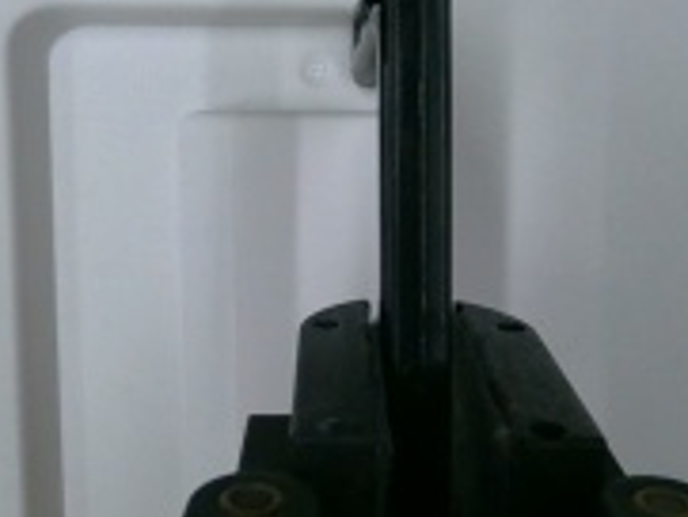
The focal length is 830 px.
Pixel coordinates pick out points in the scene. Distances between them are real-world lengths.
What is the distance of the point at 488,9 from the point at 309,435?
0.09 meters

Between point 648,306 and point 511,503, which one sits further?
point 648,306

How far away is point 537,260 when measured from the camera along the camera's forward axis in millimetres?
139

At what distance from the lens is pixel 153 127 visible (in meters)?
0.14

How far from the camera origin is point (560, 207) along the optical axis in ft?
0.47

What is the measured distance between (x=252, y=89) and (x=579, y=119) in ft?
0.18

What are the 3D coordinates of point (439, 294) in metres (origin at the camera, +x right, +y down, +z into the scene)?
(0.010, 0.004, 0.088)

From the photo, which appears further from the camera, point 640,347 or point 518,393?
point 640,347

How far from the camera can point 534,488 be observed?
0.07 m

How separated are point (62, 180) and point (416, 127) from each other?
69mm

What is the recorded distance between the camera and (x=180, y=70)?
136 mm

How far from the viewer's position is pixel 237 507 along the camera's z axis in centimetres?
6.9

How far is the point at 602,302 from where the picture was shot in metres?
0.14

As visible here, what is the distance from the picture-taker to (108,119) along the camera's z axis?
0.440 ft

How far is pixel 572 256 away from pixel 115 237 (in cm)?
7.6

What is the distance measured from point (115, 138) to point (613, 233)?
3.35 inches

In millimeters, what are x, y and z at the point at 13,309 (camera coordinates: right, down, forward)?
(-52, 8, 129)

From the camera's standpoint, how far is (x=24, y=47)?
12.9cm

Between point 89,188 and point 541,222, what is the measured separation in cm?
7.5

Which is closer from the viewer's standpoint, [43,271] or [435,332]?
[435,332]

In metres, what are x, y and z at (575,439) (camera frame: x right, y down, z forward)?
(0.021, 0.016, 0.074)
